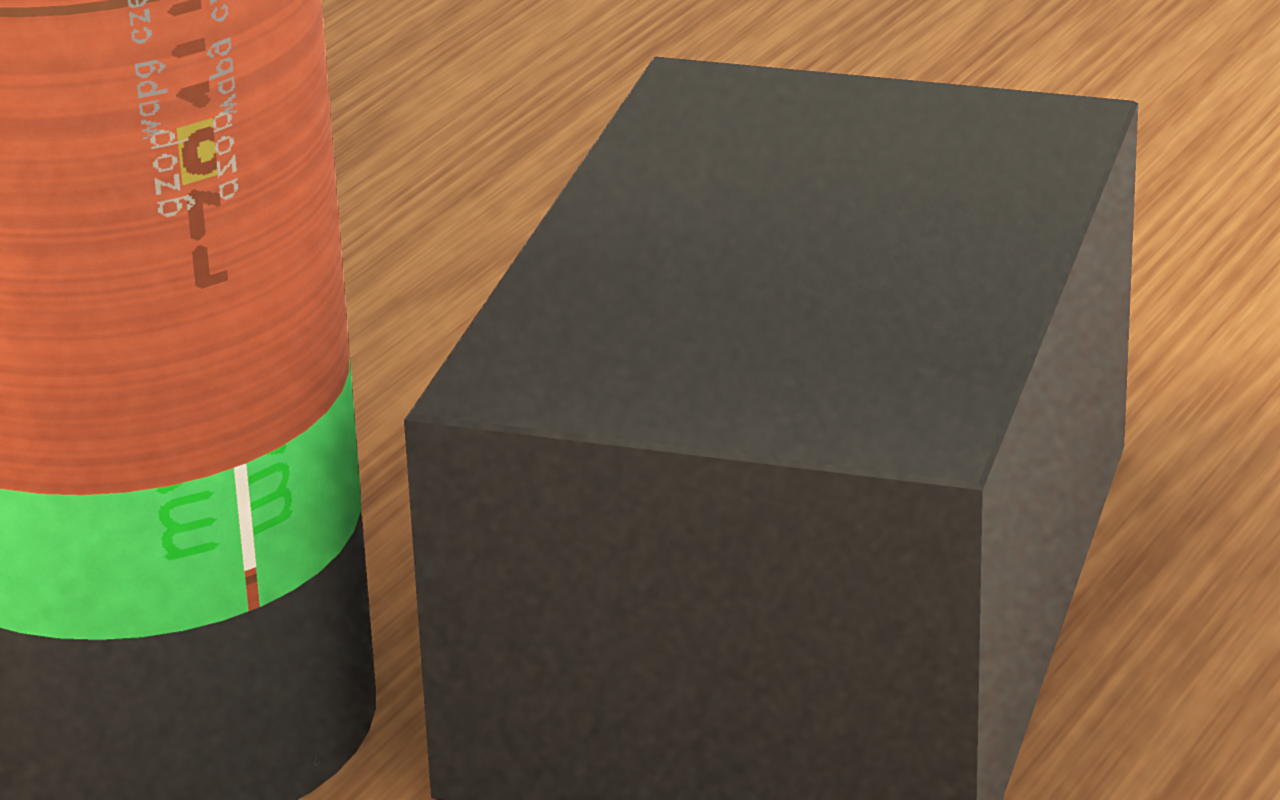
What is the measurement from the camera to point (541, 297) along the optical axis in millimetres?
599

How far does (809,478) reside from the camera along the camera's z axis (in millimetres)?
550

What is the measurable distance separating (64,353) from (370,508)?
14.3cm

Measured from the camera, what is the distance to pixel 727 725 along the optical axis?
577 mm

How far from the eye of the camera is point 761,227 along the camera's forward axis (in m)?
0.619

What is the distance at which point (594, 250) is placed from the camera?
61.3cm

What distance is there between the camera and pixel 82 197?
537 mm

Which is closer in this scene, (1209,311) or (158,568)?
(158,568)

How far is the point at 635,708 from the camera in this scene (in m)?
0.581

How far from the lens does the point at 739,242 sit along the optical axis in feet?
2.014

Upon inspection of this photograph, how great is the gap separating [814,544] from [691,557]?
0.020 metres

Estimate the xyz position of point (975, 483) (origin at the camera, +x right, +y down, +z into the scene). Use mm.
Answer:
(50, 12, 543)

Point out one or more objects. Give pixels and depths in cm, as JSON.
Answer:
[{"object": "box", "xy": [778, 445], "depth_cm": 55.5}]

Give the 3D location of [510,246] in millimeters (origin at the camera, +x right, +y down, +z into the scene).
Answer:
(-28, -33, 777)

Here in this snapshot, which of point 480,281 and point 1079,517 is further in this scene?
point 480,281

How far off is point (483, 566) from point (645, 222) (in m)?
0.077

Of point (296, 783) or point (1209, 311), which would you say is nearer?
point (296, 783)
